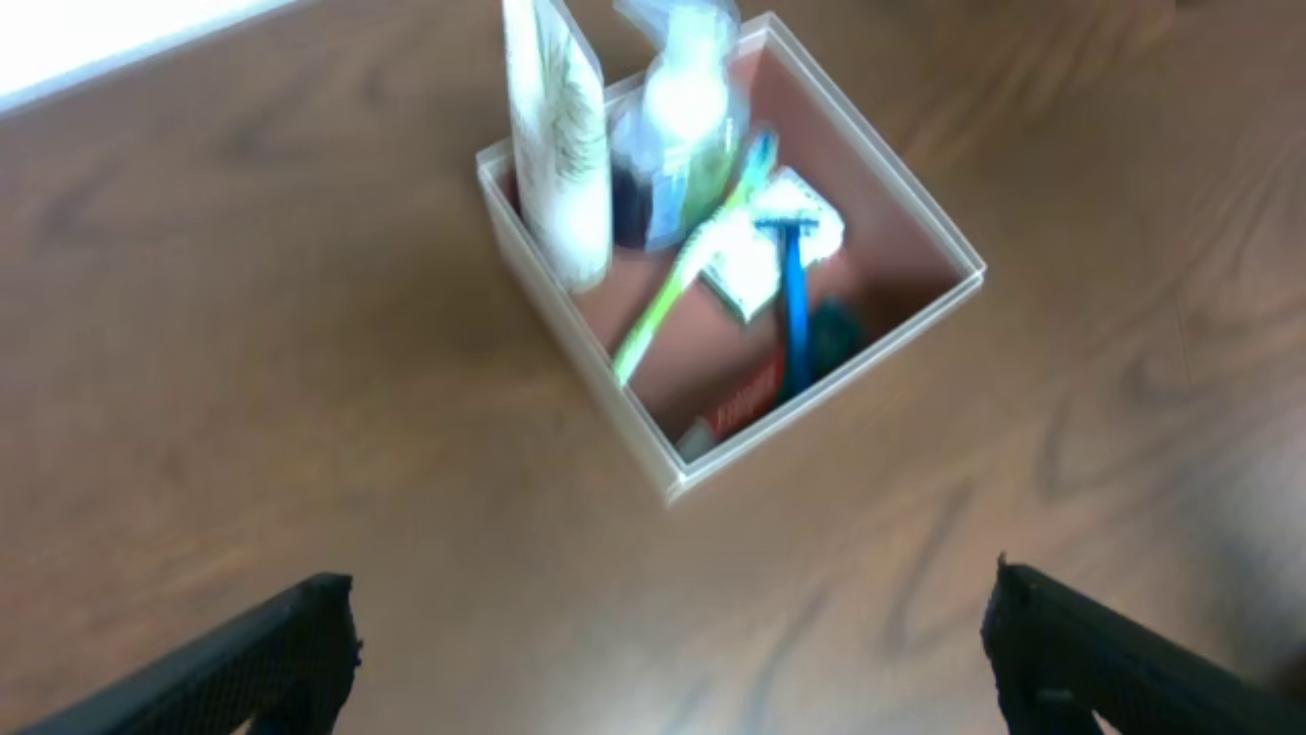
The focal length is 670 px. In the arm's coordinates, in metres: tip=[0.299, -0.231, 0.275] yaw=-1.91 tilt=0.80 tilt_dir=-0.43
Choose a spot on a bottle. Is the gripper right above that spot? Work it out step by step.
Bottle: pixel (678, 129)
Spot straight below the gripper: (602, 601)
Error right in the image ≈ 0.025 m
Error up in the image ≈ 0.214 m
Image right, in the arm's axes = (cos(yaw), sin(yaw)) = (cos(-1.91), sin(-1.91)) = (-0.333, -0.943)
Image up, in the arm's axes = (-sin(yaw), cos(yaw)) = (0.943, -0.333)
Move = error right × image right + error up × image up = 0.025 × (-0.333, -0.943) + 0.214 × (0.943, -0.333) = (0.193, -0.095) m
Target = tip + move = (0.299, -0.231) + (0.193, -0.095) = (0.492, -0.326) m
Length of the move = √(0.193² + (-0.095)²) = 0.215 m
Lined up (within 0.02 m)? 0.215 ≥ 0.02, so no
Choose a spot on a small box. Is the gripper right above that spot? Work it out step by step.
Small box: pixel (905, 272)
Spot straight below the gripper: (602, 601)
Error right in the image ≈ 0.168 m
Error up in the image ≈ 0.182 m
Image right, in the arm's axes = (cos(yaw), sin(yaw)) = (cos(-1.91), sin(-1.91)) = (-0.333, -0.943)
Image up, in the arm's axes = (-sin(yaw), cos(yaw)) = (0.943, -0.333)
Move = error right × image right + error up × image up = 0.168 × (-0.333, -0.943) + 0.182 × (0.943, -0.333) = (0.116, -0.219) m
Target = tip + move = (0.299, -0.231) + (0.116, -0.219) = (0.415, -0.450) m
Length of the move = √(0.116² + (-0.219)²) = 0.248 m
Lined up (within 0.02 m)? 0.248 ≥ 0.02, so no
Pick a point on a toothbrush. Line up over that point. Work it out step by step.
Toothbrush: pixel (696, 256)
Spot straight below the gripper: (602, 601)
Error right in the image ≈ 0.048 m
Error up in the image ≈ 0.194 m
Image right, in the arm's axes = (cos(yaw), sin(yaw)) = (cos(-1.91), sin(-1.91)) = (-0.333, -0.943)
Image up, in the arm's axes = (-sin(yaw), cos(yaw)) = (0.943, -0.333)
Move = error right × image right + error up × image up = 0.048 × (-0.333, -0.943) + 0.194 × (0.943, -0.333) = (0.167, -0.110) m
Target = tip + move = (0.299, -0.231) + (0.167, -0.110) = (0.466, -0.341) m
Length of the move = √(0.167² + (-0.110)²) = 0.200 m
Lined up to begin with (within 0.02 m)? 0.200 ≥ 0.02, so no
